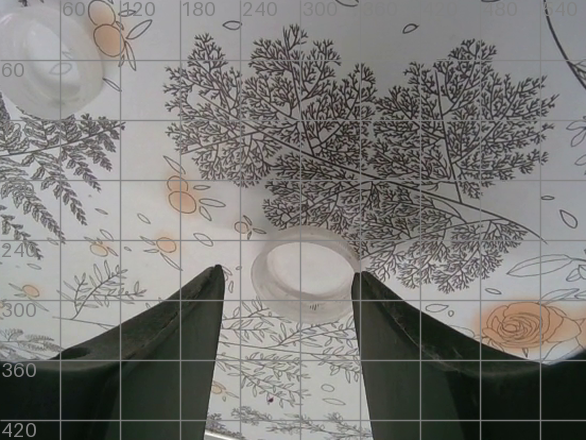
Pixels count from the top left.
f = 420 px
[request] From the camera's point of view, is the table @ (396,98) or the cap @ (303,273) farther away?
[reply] cap
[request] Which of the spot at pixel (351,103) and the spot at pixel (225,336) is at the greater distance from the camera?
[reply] spot at pixel (225,336)
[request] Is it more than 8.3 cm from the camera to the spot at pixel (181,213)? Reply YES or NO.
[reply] YES
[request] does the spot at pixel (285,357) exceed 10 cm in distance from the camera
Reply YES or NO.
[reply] YES
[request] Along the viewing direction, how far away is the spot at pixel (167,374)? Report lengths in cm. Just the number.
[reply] 8.3
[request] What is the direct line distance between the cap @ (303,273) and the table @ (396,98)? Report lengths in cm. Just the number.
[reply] 7.8
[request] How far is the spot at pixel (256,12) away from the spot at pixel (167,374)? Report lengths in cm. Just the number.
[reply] 9.9
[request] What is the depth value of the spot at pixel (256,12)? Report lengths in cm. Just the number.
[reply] 11.9
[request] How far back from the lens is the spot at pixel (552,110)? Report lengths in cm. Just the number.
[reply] 12.0
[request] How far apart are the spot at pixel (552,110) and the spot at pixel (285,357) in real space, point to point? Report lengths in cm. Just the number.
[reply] 14.9
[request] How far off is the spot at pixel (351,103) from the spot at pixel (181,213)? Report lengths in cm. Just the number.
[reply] 7.8
